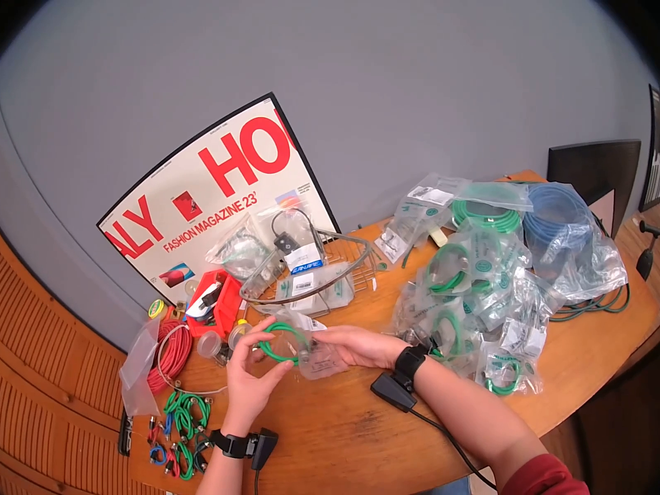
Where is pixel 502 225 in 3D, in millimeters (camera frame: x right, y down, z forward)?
(338, -53, 418)

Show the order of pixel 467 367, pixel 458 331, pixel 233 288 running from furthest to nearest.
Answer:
pixel 233 288 > pixel 458 331 > pixel 467 367

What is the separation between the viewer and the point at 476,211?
501 millimetres

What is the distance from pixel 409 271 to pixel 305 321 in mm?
256

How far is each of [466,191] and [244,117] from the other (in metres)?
0.475

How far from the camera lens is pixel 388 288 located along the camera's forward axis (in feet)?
1.612

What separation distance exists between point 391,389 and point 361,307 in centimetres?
19.2

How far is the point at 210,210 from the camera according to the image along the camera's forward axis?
0.547 metres

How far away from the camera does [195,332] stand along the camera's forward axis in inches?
21.52

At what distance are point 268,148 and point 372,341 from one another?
1.360 feet

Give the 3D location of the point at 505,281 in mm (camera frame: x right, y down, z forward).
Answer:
(243, 40, 288)

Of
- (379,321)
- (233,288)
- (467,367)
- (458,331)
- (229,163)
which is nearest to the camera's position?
(467,367)

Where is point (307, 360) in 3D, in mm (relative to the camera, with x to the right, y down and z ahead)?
(-29, 150, 312)

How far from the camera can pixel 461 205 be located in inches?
19.70

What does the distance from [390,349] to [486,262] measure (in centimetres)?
18.5

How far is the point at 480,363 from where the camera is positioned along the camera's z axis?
11.34 inches

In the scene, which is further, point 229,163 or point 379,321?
point 229,163

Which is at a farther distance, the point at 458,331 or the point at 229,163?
the point at 229,163

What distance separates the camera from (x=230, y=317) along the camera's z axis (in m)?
0.552

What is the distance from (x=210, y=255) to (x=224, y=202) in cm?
12.7

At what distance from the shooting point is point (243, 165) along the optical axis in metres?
0.500

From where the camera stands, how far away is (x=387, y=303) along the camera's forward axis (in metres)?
0.470

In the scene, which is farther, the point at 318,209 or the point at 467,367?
the point at 318,209
